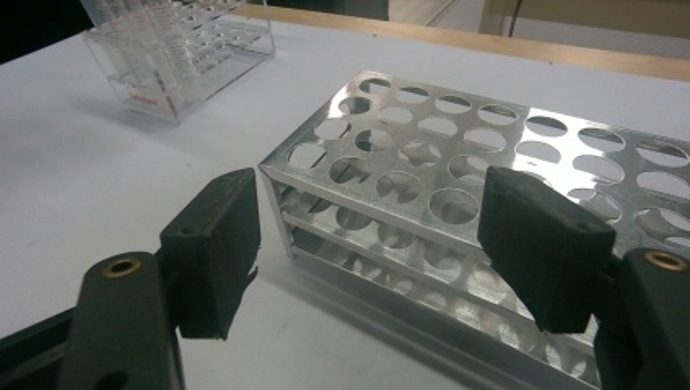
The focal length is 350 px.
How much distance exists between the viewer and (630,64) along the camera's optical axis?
0.386 meters

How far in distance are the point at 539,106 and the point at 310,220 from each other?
247 mm

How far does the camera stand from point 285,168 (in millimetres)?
162

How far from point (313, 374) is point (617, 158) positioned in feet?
0.548

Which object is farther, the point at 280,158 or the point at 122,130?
the point at 122,130

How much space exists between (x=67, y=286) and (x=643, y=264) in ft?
0.872

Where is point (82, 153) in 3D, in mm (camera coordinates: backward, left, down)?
(-299, 223, -36)

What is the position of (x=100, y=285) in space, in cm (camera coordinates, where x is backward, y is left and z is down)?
(-6.4, 4.4, 1.6)

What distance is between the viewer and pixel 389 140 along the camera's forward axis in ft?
0.561

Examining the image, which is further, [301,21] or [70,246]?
[301,21]

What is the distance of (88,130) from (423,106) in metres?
0.310

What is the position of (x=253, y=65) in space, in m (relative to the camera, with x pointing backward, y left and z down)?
(-0.388, 0.100, -0.144)

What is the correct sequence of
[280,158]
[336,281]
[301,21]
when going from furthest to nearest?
[301,21]
[336,281]
[280,158]

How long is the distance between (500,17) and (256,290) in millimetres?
1529

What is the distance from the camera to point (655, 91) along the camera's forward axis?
1.024 ft

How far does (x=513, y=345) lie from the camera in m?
0.152

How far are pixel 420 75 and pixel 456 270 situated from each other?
10.27 inches

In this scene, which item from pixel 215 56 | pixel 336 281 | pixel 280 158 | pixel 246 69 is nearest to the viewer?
pixel 280 158

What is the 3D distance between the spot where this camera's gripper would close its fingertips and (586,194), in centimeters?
8.8

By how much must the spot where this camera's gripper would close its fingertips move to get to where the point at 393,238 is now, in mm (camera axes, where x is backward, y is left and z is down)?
(-54, -14, 12)

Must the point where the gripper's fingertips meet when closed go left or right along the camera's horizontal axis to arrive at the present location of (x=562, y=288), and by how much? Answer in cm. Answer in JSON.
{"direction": "right", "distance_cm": 3.6}

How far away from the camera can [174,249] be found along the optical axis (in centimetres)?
7.1

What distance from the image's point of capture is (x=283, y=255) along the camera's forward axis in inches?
8.45

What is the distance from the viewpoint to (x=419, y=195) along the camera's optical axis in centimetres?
14.3

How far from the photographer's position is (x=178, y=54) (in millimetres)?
303

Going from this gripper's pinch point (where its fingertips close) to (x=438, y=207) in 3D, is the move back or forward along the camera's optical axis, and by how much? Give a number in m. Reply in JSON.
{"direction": "forward", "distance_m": 0.028}

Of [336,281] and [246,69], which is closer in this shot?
[336,281]
